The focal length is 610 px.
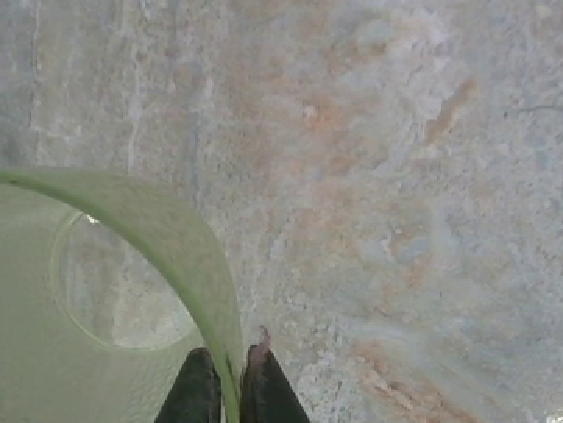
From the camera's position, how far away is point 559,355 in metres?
0.226

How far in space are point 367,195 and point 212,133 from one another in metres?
0.065

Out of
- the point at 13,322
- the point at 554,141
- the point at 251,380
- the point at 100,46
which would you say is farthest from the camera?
the point at 100,46

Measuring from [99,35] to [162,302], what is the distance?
115 millimetres

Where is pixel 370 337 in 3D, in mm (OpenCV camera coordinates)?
(32, 46, 234)

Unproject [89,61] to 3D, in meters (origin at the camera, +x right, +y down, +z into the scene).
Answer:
(-0.082, -0.064, 0.249)

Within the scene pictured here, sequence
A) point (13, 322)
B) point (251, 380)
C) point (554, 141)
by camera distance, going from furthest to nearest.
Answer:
point (554, 141) → point (13, 322) → point (251, 380)

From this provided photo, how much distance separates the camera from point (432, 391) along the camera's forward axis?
0.231 meters

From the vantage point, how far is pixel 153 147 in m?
0.245

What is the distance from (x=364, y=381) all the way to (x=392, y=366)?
0.039 feet

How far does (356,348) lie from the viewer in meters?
0.234

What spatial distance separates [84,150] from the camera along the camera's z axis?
249 millimetres

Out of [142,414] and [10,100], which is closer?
[142,414]

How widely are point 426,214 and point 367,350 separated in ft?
0.178

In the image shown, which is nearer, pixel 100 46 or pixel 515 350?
pixel 515 350

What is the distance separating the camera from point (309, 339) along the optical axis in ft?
0.775

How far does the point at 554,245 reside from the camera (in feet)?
0.742

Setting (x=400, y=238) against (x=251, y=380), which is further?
(x=400, y=238)

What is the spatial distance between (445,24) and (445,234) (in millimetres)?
79

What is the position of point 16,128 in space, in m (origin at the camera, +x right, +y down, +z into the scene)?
(-0.115, -0.036, 0.253)

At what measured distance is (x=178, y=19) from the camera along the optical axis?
0.244 m

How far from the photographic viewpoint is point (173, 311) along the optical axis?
24.3 centimetres

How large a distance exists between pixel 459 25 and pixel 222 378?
18.9cm
